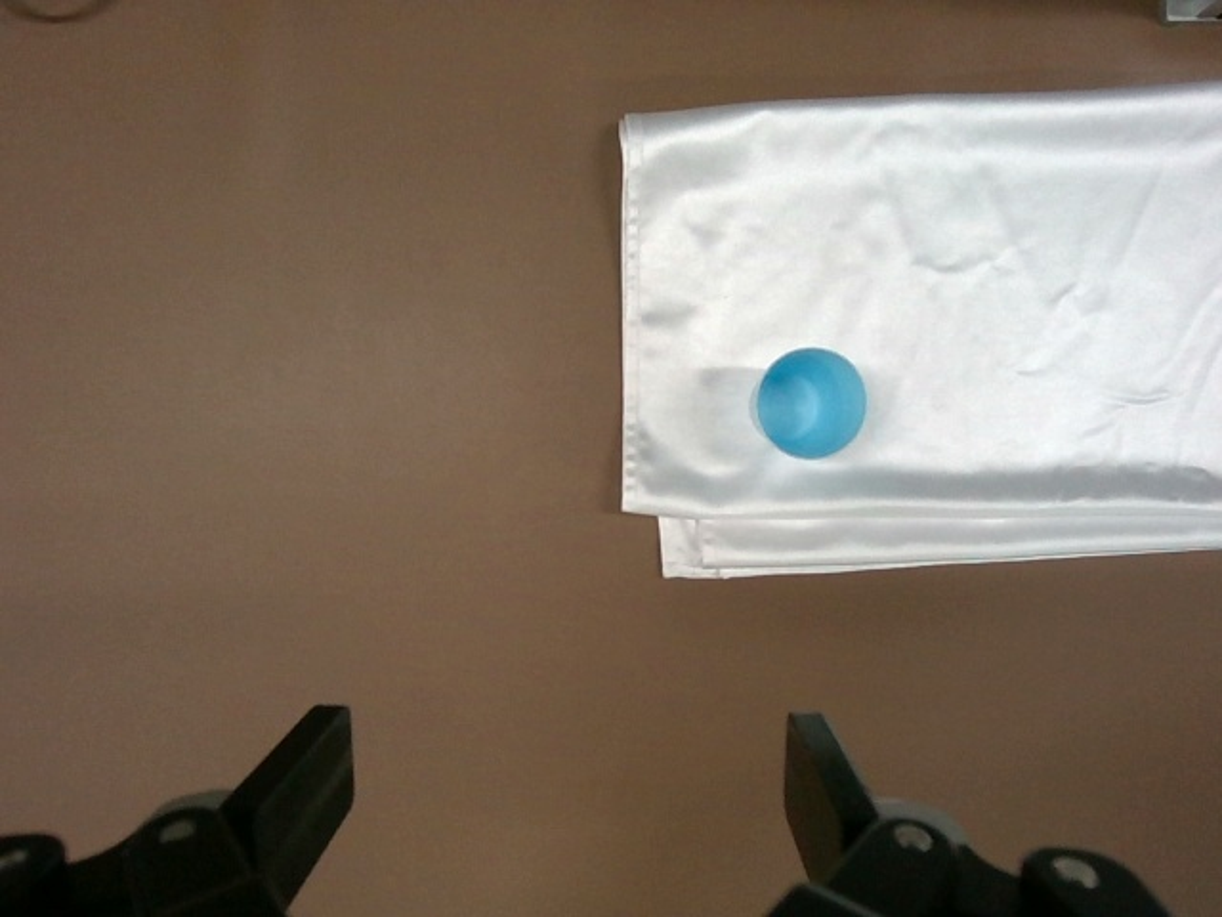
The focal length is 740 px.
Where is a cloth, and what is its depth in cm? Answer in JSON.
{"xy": [1007, 256], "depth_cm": 57.3}
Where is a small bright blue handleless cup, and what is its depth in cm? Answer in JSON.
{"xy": [812, 392], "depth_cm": 53.9}
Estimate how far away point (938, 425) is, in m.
0.58
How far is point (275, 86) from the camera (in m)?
0.57
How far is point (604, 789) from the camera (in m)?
0.60
